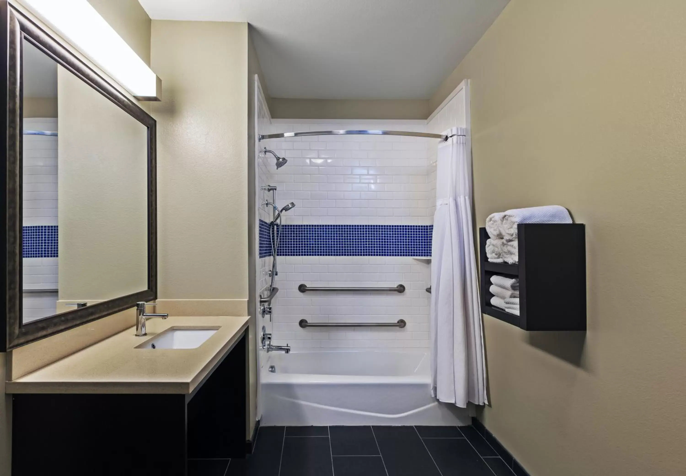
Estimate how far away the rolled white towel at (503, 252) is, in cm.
173.8
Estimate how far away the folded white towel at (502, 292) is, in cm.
174.1
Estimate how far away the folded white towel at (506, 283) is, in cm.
170.7
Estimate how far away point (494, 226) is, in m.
1.778
